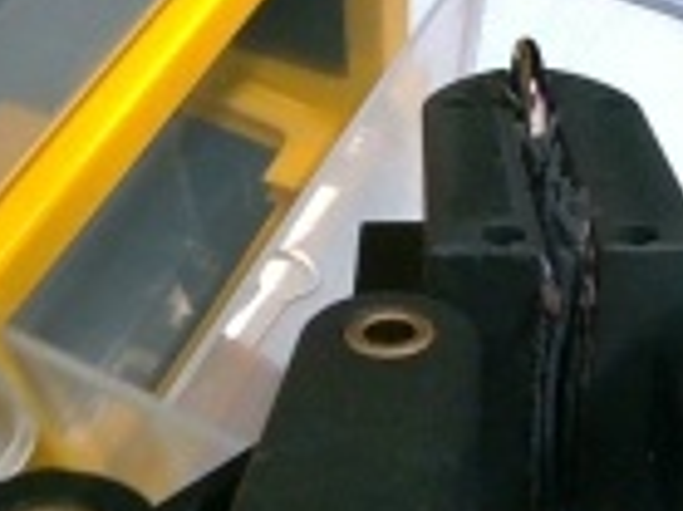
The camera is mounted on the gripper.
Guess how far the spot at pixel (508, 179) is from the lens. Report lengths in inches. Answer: About 3.7 inches.
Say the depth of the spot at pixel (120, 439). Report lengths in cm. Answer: 17.1 centimeters or so.
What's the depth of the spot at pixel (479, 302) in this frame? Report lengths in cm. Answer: The depth is 8.4 centimeters.
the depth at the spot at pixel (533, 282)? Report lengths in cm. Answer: Maybe 8.3 centimeters.
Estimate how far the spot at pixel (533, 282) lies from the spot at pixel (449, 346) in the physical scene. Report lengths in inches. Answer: roughly 0.5 inches
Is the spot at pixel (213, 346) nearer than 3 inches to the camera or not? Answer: no
